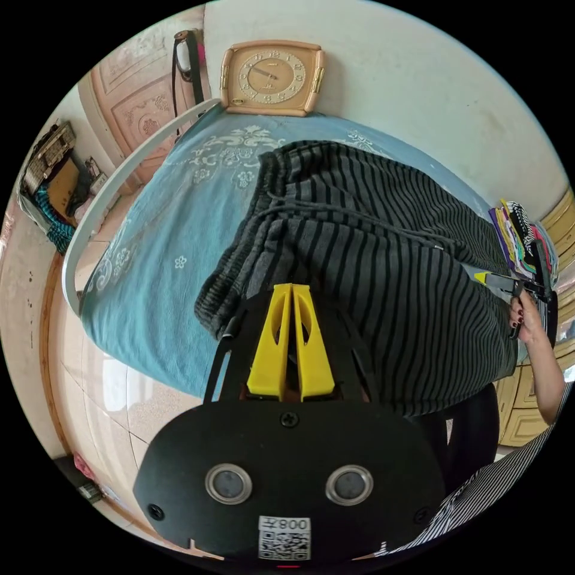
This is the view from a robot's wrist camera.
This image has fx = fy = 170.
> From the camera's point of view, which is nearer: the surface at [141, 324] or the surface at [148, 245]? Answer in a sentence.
Between the surface at [141, 324] and the surface at [148, 245], the one that comes first in depth is the surface at [141, 324].
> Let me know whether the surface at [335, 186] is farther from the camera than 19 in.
no
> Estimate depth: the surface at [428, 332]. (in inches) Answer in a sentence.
The surface at [428, 332] appears at a camera distance of 10.4 in.
